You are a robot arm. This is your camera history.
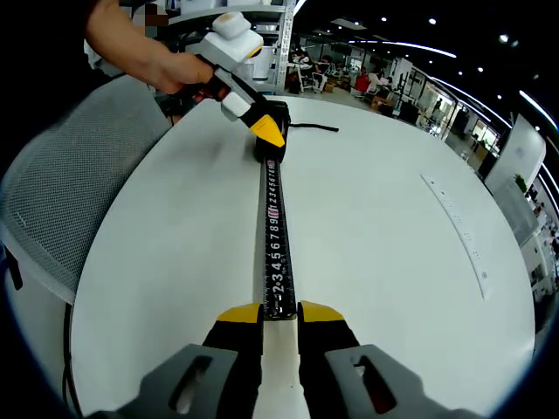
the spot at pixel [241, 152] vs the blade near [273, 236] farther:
spot at pixel [241, 152]
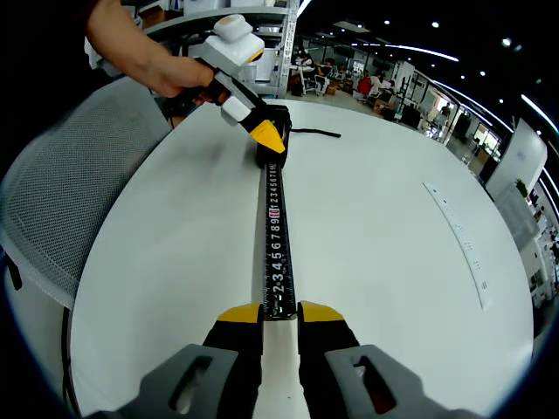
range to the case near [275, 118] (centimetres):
22.6
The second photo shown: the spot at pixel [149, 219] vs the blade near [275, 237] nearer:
blade near [275, 237]
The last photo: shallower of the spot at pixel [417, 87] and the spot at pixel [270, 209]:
spot at pixel [270, 209]
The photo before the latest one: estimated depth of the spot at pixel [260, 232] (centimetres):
19.0
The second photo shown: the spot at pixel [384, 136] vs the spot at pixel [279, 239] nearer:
spot at pixel [279, 239]
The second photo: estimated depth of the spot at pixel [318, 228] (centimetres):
20.8
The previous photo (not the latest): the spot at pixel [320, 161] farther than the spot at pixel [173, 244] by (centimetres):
12.3
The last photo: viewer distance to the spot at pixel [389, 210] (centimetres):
24.3
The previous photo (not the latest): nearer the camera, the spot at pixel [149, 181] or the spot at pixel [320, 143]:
spot at pixel [149, 181]
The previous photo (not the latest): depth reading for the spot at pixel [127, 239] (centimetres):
16.0
